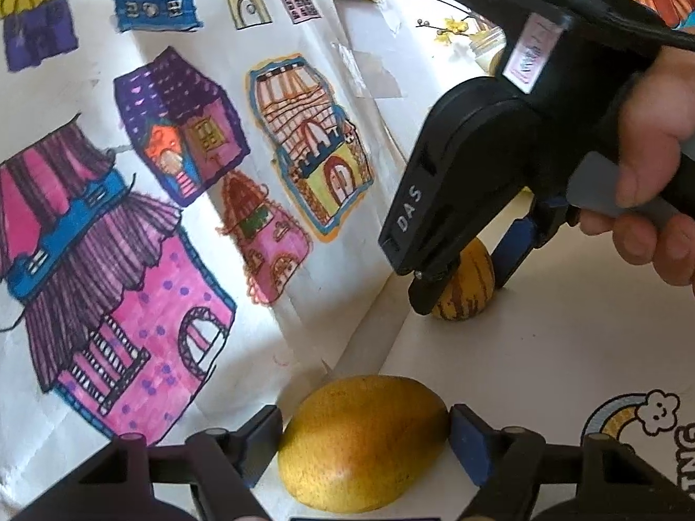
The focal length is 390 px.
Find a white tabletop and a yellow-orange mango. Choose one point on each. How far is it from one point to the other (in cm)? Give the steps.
White tabletop: at (543, 369), depth ≈ 17.4 cm
Yellow-orange mango: at (363, 453), depth ≈ 12.1 cm
Offset across the image ≈ 8.9 cm
Depth offset = 17.4 - 12.1 = 5.3 cm
Straight-line distance = √(offset across the image² + depth offset²) = √(8.9² + 5.3²) = 10.4 cm
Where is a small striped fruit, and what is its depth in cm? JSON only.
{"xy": [465, 283], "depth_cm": 21.1}
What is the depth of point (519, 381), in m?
0.17
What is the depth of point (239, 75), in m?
0.16
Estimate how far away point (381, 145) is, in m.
0.26
